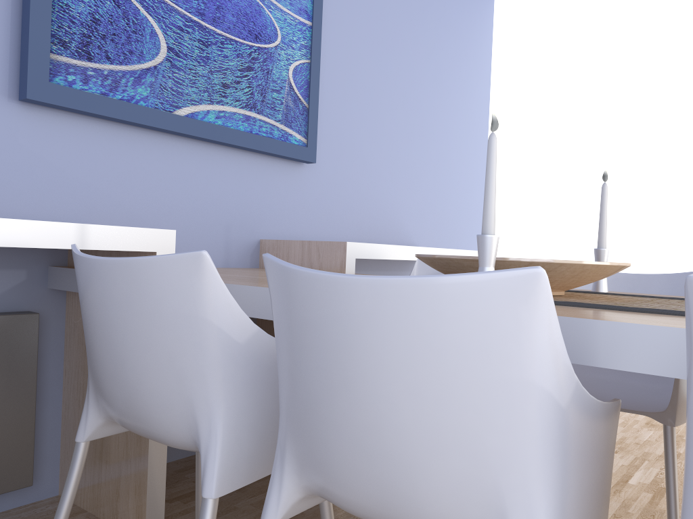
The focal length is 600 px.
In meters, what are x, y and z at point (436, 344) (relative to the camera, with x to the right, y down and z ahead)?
(0.11, 0.10, 0.70)

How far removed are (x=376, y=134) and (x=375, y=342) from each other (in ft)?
8.35

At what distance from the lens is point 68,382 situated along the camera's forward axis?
1854 millimetres

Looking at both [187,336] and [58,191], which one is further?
[58,191]

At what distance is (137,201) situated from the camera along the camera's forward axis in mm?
2058

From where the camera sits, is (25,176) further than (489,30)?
No

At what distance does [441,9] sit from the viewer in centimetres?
365

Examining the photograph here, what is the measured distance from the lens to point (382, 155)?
10.6ft

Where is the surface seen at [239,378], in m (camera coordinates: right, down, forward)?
(-0.19, 0.21, 1.07)

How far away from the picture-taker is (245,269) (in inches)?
88.2

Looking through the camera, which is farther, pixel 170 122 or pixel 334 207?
pixel 334 207

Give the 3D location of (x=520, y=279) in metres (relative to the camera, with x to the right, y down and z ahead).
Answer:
(0.19, 0.02, 0.66)

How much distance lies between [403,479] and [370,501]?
0.08m

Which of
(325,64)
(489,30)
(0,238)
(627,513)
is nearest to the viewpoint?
(0,238)

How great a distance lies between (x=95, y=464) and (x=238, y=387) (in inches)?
37.2

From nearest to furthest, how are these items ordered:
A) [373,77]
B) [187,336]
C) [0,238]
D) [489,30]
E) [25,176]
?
[187,336] → [0,238] → [25,176] → [373,77] → [489,30]

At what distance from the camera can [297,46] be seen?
256 cm

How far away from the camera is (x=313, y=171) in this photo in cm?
278

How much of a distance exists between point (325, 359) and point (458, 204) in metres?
3.26

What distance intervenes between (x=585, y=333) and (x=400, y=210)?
255 centimetres

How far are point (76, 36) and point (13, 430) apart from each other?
1.16 meters

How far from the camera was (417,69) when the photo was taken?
3456 millimetres

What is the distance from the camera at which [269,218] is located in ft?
8.41
